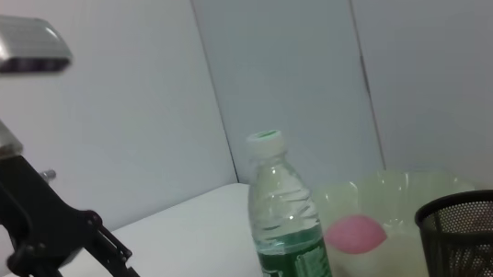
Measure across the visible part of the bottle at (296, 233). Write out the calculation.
Physical size ~ 5.9 cm
Endpoints: (254, 244), (321, 227)
Size in pixels = sqrt((321 - 254)**2 + (244 - 227)**2) = 69 px
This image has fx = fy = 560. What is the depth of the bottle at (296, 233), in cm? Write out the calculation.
Distance from the camera = focal length * physical size / size in pixels = 560 * 5.9 / 69 = 47.9 cm
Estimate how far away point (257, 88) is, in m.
0.907
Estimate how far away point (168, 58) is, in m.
0.979
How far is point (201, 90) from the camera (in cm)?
101.6
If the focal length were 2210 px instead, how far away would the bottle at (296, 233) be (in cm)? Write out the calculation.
Distance from the camera = focal length * physical size / size in pixels = 2210 * 5.9 / 69 = 189.0 cm
